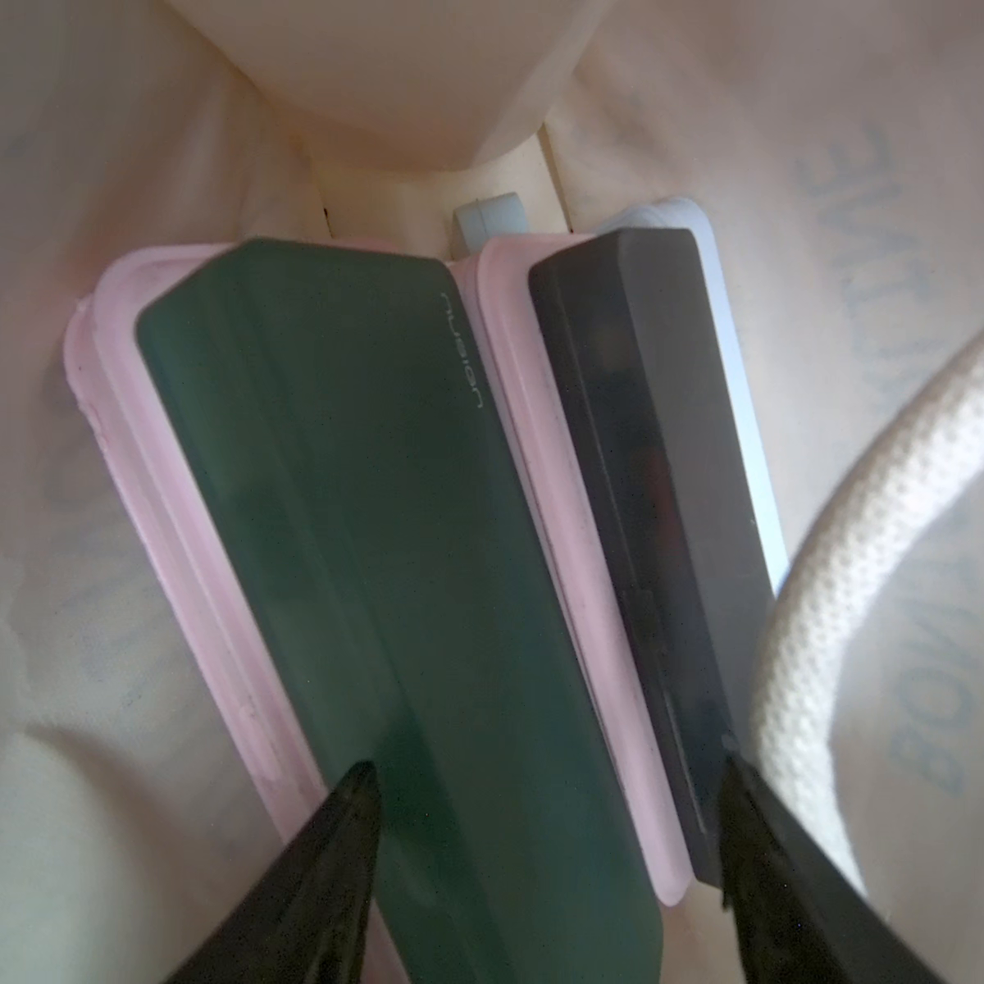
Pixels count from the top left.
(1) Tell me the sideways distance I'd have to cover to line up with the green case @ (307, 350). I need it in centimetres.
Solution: 4.2 centimetres to the left to line up with the green case @ (307, 350).
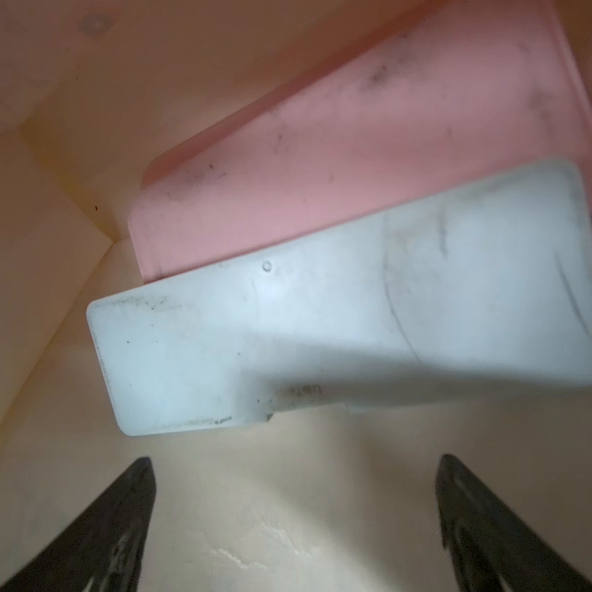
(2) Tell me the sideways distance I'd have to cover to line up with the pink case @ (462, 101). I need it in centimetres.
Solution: 6.5 centimetres to the right to line up with the pink case @ (462, 101).
